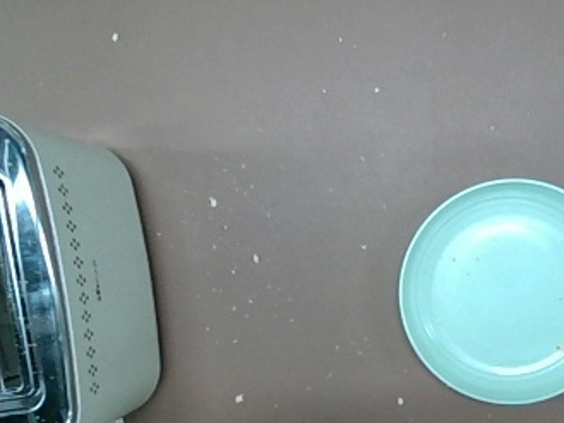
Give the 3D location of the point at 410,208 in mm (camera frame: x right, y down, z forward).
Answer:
(117, -3, 597)

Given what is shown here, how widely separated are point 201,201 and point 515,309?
303 millimetres

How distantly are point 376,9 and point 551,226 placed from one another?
0.819 ft

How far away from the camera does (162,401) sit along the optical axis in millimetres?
632

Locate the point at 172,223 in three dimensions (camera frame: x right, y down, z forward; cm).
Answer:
(-10.0, 1.3, 63.7)

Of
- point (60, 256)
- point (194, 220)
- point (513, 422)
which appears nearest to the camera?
point (60, 256)

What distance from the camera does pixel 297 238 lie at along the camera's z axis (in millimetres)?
615

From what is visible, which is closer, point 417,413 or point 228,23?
point 417,413

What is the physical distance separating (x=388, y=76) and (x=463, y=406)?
30.9 centimetres

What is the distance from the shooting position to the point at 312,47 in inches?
24.42

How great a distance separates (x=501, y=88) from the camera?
1.927ft

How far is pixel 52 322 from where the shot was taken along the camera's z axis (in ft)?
1.521

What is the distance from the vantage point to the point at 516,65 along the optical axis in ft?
1.922

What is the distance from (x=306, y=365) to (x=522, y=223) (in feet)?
0.772

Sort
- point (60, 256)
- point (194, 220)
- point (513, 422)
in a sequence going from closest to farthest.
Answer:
point (60, 256)
point (513, 422)
point (194, 220)

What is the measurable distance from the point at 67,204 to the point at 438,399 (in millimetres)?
353

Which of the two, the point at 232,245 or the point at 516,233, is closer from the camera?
the point at 516,233

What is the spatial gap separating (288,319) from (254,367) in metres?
0.056

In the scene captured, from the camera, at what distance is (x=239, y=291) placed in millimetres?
623

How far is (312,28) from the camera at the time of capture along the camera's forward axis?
0.621 m

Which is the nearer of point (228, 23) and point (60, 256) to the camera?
point (60, 256)

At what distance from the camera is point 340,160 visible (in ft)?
2.005

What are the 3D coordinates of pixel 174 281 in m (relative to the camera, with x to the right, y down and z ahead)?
(-0.099, 0.067, 0.635)
